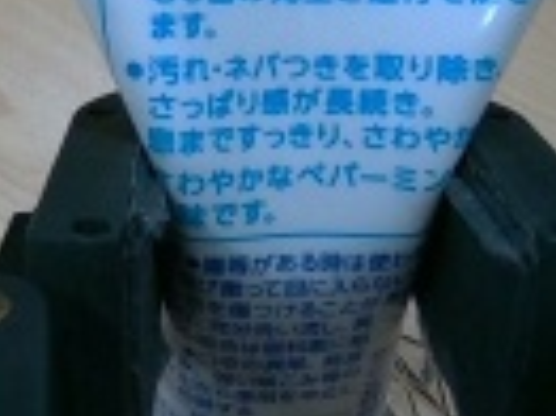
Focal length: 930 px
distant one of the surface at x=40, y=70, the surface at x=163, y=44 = the surface at x=40, y=70
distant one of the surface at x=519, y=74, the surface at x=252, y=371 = the surface at x=519, y=74
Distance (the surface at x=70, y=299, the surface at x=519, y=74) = 0.199 meters
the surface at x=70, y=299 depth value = 0.075 meters
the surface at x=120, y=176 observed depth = 0.083 meters
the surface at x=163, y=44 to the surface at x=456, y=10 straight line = 0.026 meters
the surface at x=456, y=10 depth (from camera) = 0.081 meters
